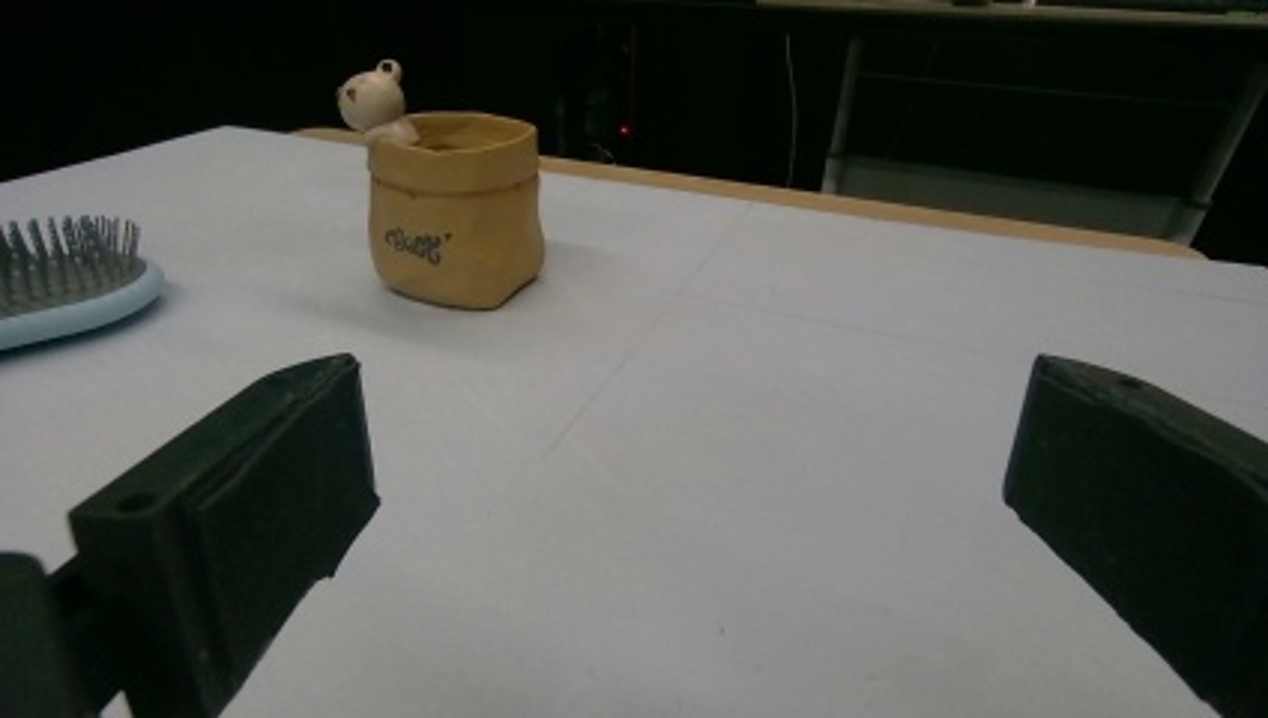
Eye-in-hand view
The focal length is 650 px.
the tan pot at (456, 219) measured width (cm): 8
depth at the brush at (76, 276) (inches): 11
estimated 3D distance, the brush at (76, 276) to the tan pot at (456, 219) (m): 0.18
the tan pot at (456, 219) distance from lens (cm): 29
